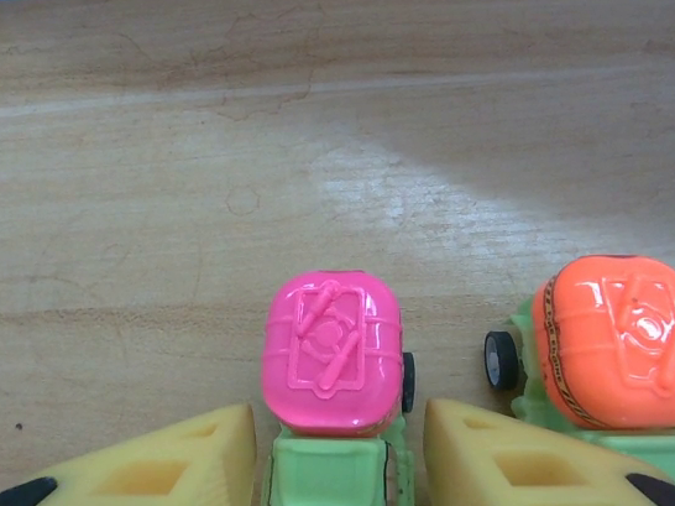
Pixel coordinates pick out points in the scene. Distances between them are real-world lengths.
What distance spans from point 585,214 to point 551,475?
0.078m

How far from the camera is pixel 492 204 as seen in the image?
130 mm

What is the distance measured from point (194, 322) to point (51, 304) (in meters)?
0.040

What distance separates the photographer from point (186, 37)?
0.163m

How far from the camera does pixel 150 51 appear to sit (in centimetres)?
16.1

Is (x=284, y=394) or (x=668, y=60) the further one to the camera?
(x=668, y=60)

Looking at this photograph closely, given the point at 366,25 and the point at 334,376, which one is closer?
the point at 334,376

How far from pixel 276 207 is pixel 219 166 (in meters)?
0.023

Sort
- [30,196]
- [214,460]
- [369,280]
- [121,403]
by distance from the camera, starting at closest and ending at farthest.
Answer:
[214,460] < [369,280] < [121,403] < [30,196]

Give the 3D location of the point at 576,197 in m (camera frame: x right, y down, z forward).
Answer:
(0.064, -0.015, 0.129)

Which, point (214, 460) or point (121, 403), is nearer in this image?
point (214, 460)

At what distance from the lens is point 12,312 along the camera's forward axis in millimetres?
127

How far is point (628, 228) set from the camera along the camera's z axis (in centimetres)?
12.4

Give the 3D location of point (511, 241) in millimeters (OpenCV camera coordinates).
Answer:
(45, -3, 125)

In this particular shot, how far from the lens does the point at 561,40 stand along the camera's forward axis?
0.495 feet

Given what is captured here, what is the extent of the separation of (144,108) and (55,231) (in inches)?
1.85

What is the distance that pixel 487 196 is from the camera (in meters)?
0.131

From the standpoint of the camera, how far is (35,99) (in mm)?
157

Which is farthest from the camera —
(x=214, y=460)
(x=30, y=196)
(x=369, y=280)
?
(x=30, y=196)

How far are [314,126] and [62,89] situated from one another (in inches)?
3.44

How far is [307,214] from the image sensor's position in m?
0.132

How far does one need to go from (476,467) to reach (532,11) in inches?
5.85

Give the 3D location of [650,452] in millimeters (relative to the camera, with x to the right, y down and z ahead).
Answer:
(50, 32, 77)
